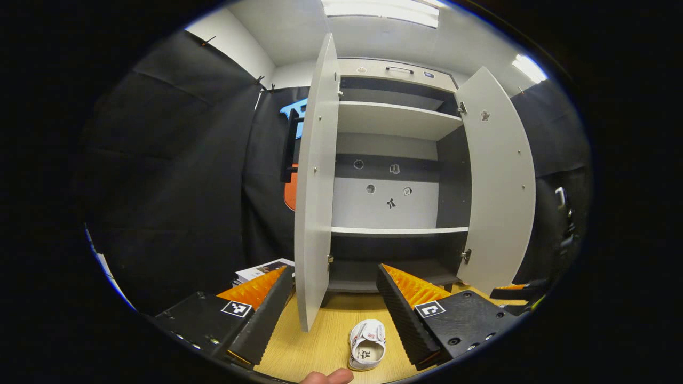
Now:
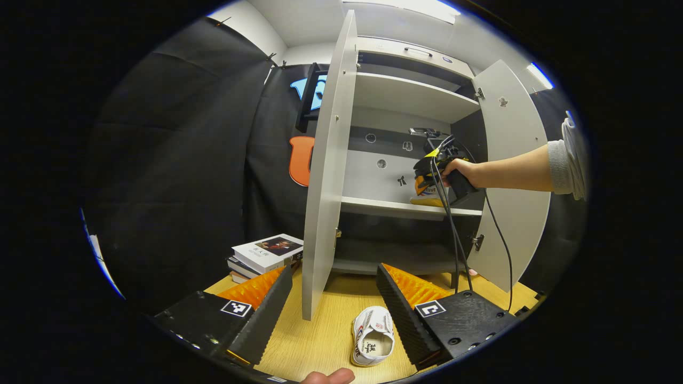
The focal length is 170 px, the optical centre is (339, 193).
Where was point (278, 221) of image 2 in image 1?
[278, 246]
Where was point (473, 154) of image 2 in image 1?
[457, 171]
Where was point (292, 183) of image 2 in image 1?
[287, 210]
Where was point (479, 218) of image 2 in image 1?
[466, 234]
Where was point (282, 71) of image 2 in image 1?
[271, 95]
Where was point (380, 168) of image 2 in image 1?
[369, 193]
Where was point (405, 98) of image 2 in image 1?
[388, 122]
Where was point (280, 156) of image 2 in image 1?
[275, 184]
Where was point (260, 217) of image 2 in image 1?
[259, 243]
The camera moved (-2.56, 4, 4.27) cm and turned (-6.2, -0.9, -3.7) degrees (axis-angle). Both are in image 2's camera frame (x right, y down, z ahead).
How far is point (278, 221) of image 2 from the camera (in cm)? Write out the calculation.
Same point in image 1: (278, 246)
Lens distortion: too large to triangulate
Depth by eye: about 78.8 cm
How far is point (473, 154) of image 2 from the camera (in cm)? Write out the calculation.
Same point in image 1: (457, 171)
Lens distortion: too large to triangulate
Depth by eye: about 46.7 cm
